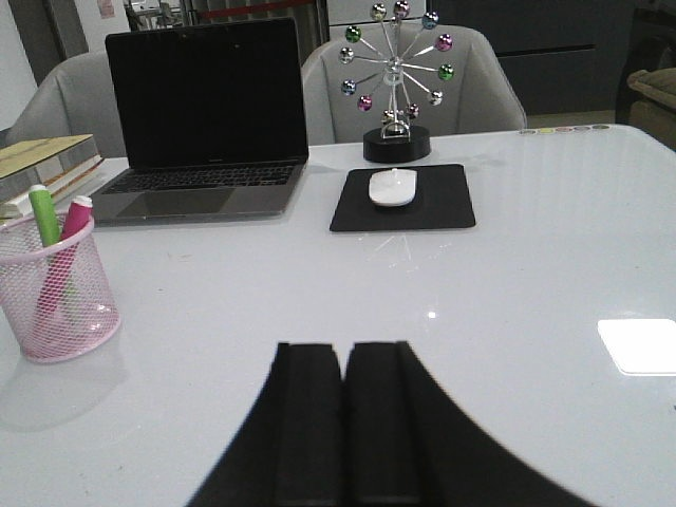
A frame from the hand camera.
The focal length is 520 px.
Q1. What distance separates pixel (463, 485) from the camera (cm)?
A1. 6.6 cm

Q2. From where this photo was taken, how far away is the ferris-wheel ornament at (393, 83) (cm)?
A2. 74.9 cm

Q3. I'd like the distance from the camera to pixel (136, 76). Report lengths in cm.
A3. 81.2 cm

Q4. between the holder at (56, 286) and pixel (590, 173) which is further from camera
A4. Pixel (590, 173)

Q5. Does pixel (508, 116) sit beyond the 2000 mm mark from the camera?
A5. No

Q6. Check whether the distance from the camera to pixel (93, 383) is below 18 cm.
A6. No

